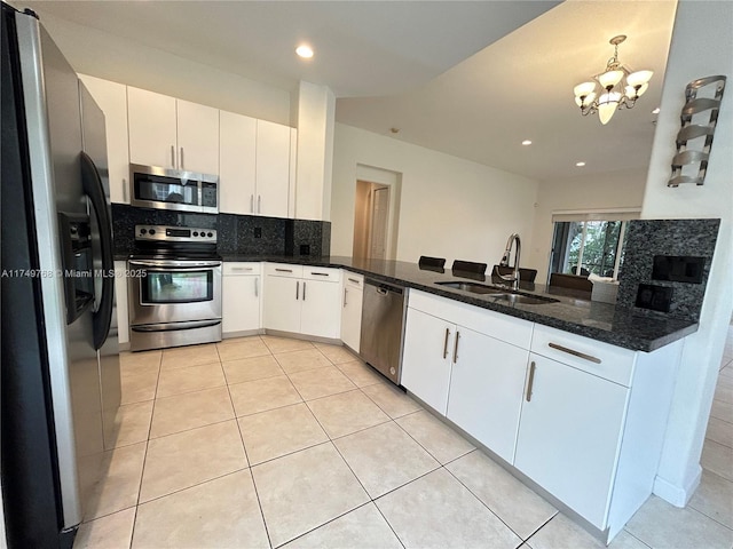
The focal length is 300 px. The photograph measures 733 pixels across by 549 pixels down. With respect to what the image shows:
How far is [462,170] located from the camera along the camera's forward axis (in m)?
6.26

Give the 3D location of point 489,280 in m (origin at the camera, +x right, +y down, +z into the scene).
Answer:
(1.04, 0.05, 2.54)

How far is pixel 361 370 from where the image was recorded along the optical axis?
259 centimetres

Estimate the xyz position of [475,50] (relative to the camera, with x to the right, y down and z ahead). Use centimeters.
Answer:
(87, -178, 239)

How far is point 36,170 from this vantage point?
857mm

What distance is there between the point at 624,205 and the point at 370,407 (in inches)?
274

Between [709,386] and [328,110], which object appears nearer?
[709,386]

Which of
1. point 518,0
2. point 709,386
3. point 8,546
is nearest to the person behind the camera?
point 8,546

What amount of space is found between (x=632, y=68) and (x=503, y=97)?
113cm

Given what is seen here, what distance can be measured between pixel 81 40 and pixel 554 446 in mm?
4505

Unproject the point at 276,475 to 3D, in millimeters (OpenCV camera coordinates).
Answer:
(-424, 948, 1418)

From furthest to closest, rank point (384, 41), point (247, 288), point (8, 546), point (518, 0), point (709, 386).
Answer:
point (247, 288) > point (384, 41) > point (518, 0) > point (709, 386) > point (8, 546)

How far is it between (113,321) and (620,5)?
3.71 metres

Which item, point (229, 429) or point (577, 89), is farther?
point (577, 89)

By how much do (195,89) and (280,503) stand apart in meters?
3.70

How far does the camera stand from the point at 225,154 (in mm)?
3039

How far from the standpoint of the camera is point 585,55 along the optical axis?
2.63m

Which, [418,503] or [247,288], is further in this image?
[247,288]

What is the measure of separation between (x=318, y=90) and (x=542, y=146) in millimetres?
3960

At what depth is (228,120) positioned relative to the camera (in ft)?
9.87

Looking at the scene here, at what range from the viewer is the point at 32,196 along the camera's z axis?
86 cm

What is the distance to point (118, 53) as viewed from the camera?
2.75 meters

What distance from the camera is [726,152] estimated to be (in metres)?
1.25
